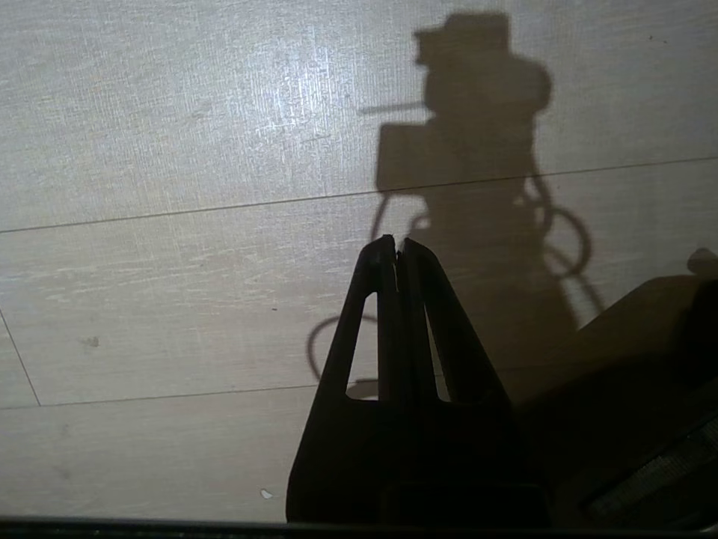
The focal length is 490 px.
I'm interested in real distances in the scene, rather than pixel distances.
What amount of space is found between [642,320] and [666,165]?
5.86 inches

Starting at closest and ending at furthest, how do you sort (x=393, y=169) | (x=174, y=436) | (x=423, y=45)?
1. (x=423, y=45)
2. (x=393, y=169)
3. (x=174, y=436)

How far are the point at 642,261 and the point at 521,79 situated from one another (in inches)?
8.03

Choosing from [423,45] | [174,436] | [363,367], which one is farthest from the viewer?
[174,436]

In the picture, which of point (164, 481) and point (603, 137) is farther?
point (164, 481)

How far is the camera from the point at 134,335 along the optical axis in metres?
0.49

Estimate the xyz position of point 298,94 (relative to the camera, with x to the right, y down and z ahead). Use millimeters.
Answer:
(-50, -144, 401)

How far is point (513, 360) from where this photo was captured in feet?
1.60

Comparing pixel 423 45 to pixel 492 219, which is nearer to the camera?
pixel 423 45

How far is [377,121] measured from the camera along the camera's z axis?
1.340ft

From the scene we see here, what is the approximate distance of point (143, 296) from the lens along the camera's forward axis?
470mm

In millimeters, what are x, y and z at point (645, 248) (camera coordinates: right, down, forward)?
(262, -19, 446)

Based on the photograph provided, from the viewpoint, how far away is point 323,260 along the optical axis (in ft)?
1.49

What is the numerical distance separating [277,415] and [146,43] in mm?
371

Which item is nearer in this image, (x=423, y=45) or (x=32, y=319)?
(x=423, y=45)

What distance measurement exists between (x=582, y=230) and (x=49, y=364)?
54.8 centimetres

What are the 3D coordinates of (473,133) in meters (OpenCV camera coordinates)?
(0.096, -0.114, 0.411)

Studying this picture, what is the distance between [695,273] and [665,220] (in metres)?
0.07

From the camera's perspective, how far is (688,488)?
270mm

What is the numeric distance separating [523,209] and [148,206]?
33.6 cm

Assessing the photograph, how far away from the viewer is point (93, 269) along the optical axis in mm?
462

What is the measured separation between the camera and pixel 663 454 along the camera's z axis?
11.68 inches

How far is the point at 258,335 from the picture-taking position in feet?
1.59
